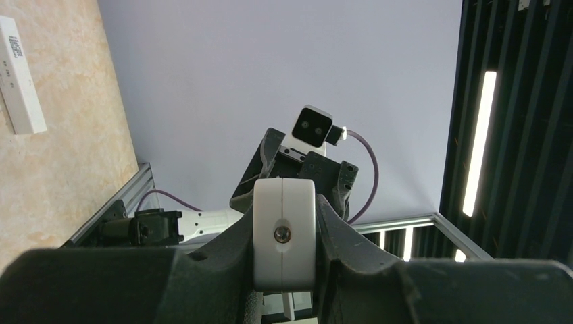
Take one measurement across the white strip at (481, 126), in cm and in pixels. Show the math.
Real span ≈ 118.1 cm
Opposite edges: (467, 214), (491, 72)
Span in the image = √((491 − 467)² + (214 − 72)²) = 144 px
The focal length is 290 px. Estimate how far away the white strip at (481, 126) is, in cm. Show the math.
Distance = focal length × real span ÷ span in the image = 290 × 118.1 ÷ 144 = 237.8 cm
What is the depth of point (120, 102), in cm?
72.2
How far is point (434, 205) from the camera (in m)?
1.021
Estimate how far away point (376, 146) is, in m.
0.920
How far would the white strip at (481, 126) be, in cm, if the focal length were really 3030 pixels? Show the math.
Distance = focal length × real span ÷ span in the image = 3030 × 118.1 ÷ 144 = 2485.0 cm
